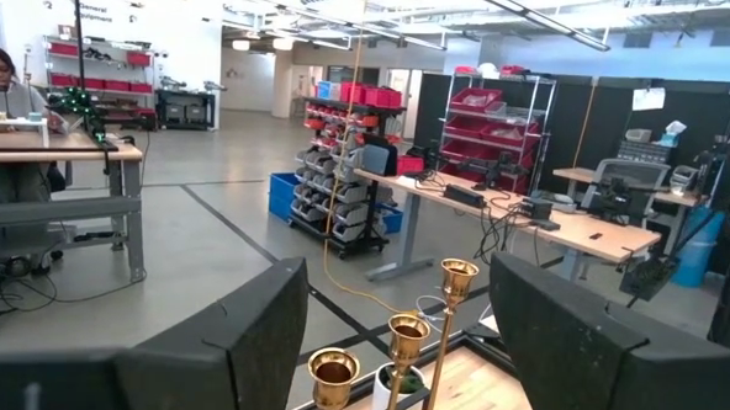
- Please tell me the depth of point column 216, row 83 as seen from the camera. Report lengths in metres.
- 5.88 m
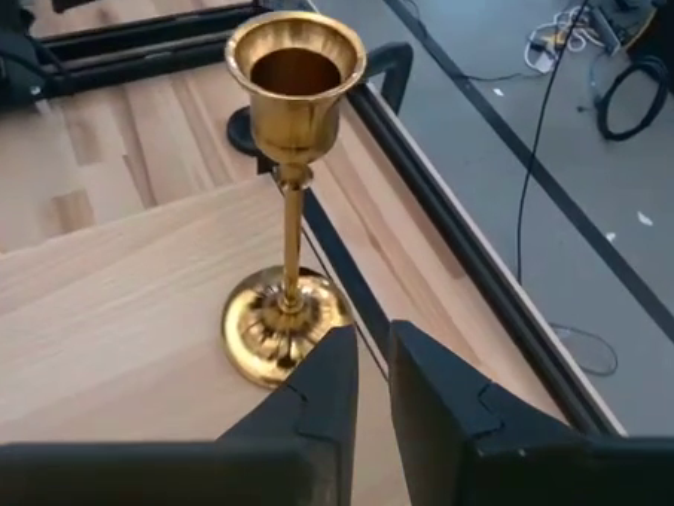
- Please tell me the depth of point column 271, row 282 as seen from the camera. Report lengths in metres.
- 0.24 m
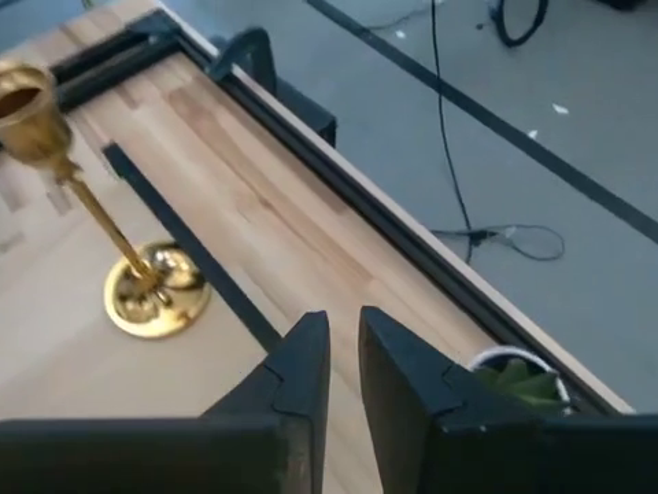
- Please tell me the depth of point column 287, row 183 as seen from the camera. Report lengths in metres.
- 0.50 m
